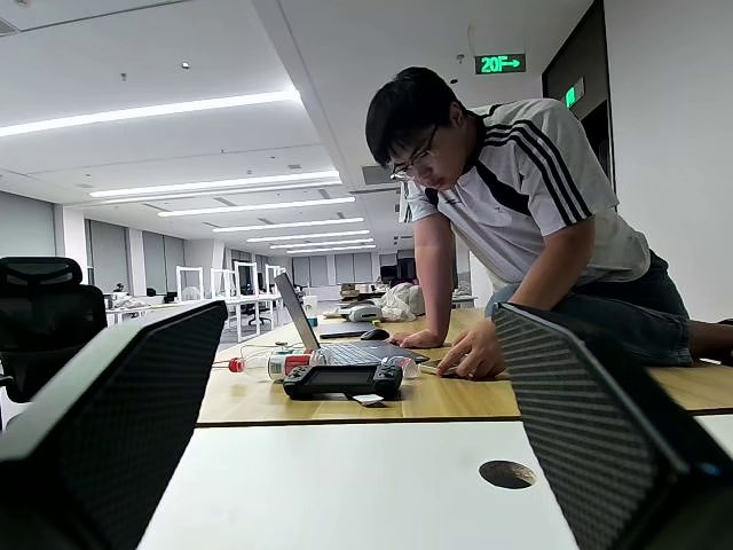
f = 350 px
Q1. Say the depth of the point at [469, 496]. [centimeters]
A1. 29.8

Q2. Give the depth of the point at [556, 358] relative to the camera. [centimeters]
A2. 7.0

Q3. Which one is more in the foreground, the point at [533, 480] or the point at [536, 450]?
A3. point at [536, 450]

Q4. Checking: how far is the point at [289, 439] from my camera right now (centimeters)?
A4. 42.4

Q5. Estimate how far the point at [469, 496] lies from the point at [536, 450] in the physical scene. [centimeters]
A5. 26.4

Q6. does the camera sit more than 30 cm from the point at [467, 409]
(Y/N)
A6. Y

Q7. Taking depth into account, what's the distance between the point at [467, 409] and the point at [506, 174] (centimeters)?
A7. 58.5

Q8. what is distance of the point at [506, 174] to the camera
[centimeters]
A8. 82.3

